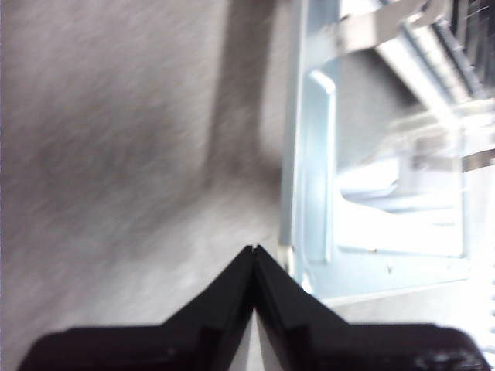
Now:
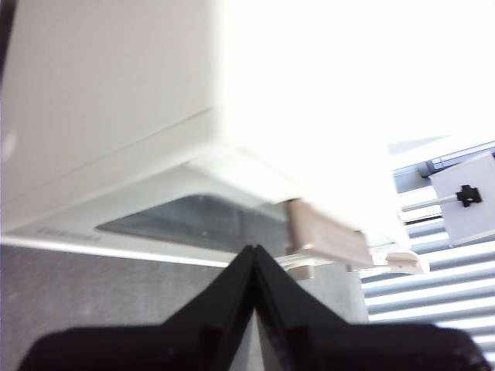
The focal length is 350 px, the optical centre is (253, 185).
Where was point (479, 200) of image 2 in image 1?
out of view
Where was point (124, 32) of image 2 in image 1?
out of view
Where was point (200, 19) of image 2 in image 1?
out of view
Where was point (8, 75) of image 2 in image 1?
out of view
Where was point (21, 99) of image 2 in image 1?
out of view
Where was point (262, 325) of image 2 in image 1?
on the gripper
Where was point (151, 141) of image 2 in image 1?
out of view
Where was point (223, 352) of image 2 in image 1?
on the gripper
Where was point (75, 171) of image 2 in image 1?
out of view
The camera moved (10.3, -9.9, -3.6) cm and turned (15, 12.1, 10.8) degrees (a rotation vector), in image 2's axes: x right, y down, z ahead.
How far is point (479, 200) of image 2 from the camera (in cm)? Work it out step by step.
Same point in image 1: out of view, so can't triangulate
Depth ~ 112.3 cm
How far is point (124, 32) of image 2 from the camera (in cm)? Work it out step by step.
Same point in image 1: out of view, so can't triangulate
Depth ~ 16.0 cm
